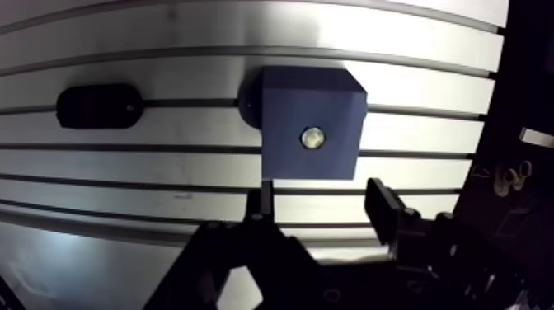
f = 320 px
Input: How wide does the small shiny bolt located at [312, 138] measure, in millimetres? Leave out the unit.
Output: 18
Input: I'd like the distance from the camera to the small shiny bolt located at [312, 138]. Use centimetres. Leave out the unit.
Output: 23.0
